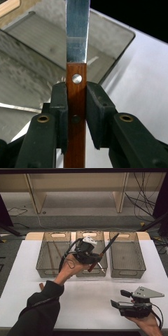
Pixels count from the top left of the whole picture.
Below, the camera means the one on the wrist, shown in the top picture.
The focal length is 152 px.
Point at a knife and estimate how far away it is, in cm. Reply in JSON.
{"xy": [75, 87], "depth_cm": 9.2}
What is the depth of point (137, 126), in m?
0.063
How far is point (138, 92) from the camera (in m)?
0.299
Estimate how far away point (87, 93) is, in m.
0.092
